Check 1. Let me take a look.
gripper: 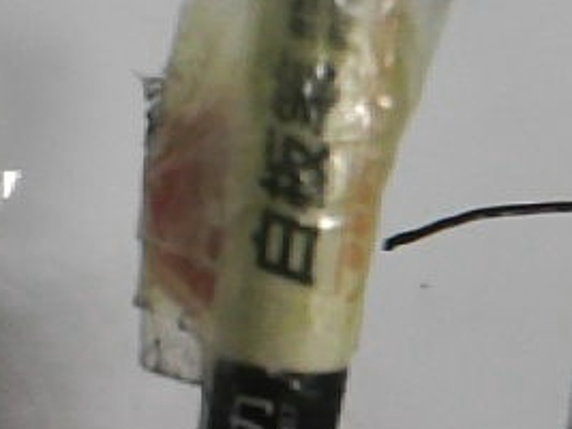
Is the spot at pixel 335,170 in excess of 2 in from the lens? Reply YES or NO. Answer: YES
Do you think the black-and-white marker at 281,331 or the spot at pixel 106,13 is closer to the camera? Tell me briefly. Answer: That's the black-and-white marker at 281,331.
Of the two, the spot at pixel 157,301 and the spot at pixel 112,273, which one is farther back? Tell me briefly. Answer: I think the spot at pixel 112,273.
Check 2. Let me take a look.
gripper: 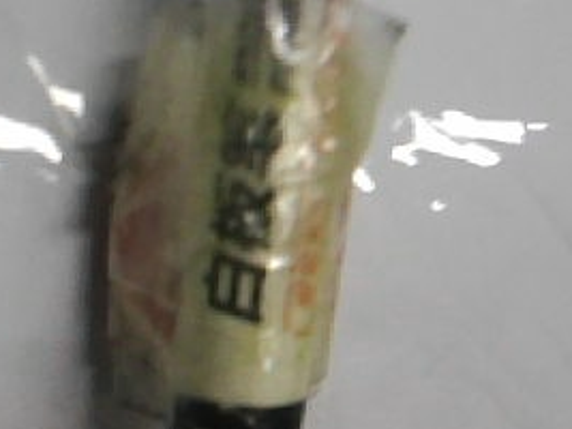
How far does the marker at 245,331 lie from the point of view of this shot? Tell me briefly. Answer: Estimated at 4.0 in.
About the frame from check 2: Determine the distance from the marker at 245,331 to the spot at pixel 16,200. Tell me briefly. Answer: Just about 1.2 in.
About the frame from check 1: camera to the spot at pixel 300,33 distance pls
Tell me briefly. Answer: Around 3.6 in.
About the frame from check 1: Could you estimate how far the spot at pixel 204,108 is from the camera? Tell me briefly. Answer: I'd say 4.0 in.
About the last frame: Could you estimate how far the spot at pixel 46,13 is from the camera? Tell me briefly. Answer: 4.3 in or so.
